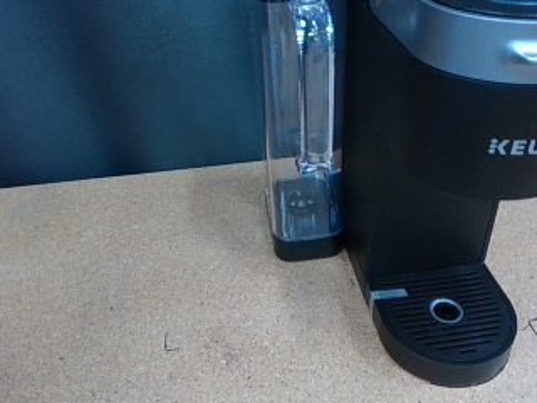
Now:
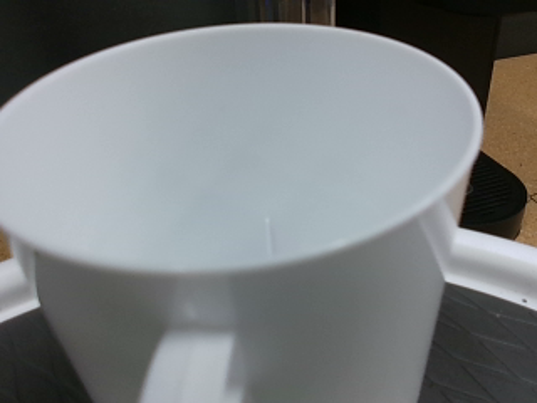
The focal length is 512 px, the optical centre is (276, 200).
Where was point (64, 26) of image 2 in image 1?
[104, 85]
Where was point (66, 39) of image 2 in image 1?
[106, 96]
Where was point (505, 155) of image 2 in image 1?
[519, 262]
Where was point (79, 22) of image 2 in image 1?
[118, 82]
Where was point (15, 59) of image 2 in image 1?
[60, 112]
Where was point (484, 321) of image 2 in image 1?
out of view
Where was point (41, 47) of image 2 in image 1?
[82, 103]
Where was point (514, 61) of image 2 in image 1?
out of view
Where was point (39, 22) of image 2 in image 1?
[81, 81]
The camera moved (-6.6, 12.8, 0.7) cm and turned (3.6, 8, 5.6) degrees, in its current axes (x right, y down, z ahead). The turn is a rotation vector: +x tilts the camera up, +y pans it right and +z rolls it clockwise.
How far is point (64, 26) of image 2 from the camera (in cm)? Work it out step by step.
Match in image 1: (104, 85)
Lens distortion: small
Without the rotation = (104, 85) rotated by (-3.6, -8, -5.6) degrees = (13, 134)
Disparity in y = 134 - 26 = 108 px
Pixels from centre = 134 - 200 = -66 px
Depth = (focal length * move down - pixels from centre * move ahead) / disparity = (512 * 12.8 - (-66) * 0.7) / 108 = (6553.6 - (-46.2)) / 108 = 6599.8 / 108 = 61.1 cm
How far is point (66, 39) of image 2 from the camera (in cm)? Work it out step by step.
Match in image 1: (106, 96)
Lens distortion: small
Without the rotation = (106, 96) rotated by (-3.6, -8, -5.6) degrees = (16, 145)
Disparity in y = 145 - 39 = 106 px
Pixels from centre = 145 - 200 = -55 px
Depth = (focal length * move down - pixels from centre * move ahead) / disparity = (512 * 12.8 - (-55) * 0.7) / 106 = (6553.6 - (-38.5)) / 106 = 6592.1 / 106 = 62.2 cm
